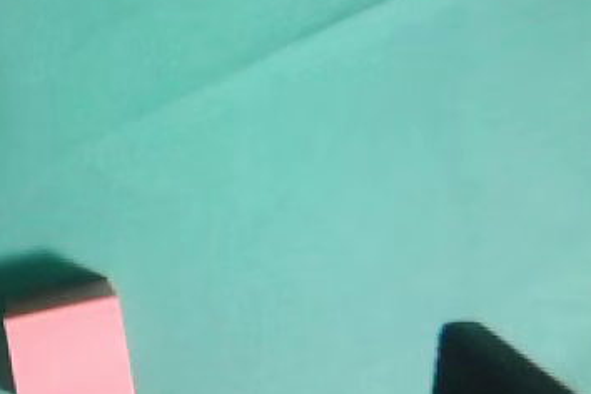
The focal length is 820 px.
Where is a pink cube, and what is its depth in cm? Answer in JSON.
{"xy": [67, 341], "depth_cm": 21.7}
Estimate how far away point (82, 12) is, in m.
0.237
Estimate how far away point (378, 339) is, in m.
0.255
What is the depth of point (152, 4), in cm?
24.0
